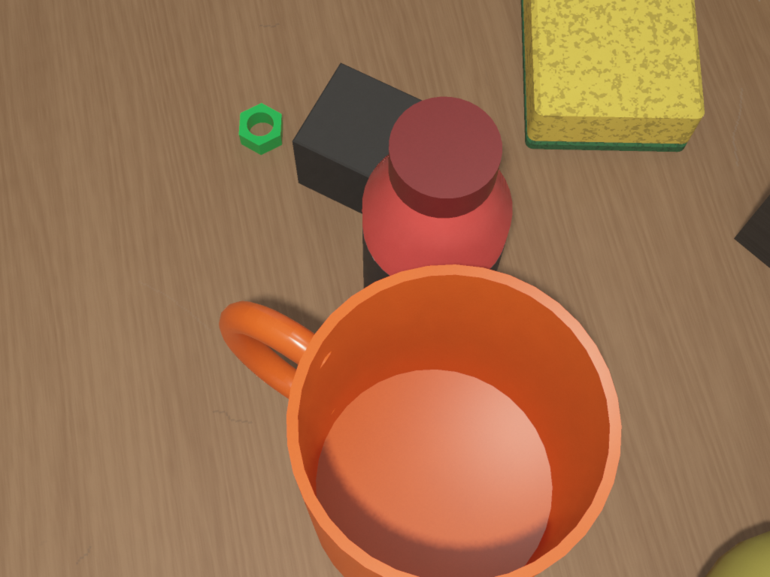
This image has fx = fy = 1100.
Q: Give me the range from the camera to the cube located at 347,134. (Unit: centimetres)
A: 39.0
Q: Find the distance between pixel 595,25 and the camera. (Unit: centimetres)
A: 41.4
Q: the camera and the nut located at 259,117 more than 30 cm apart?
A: Yep.
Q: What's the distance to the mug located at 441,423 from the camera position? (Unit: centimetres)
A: 38.8
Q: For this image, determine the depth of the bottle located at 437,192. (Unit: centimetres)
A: 28.4
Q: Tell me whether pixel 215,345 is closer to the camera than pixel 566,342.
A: Nope.
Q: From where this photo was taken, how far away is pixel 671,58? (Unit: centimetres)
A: 40.9
